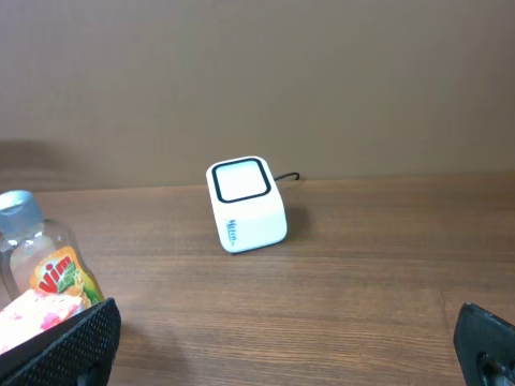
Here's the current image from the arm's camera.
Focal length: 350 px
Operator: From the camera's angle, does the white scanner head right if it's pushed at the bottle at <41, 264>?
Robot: no
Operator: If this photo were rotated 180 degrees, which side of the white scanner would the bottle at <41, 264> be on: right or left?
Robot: right
